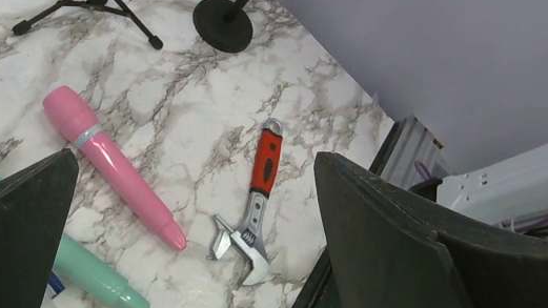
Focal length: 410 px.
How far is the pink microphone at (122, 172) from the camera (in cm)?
47.4
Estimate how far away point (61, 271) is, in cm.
40.3
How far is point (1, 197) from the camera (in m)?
0.100
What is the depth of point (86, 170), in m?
0.486
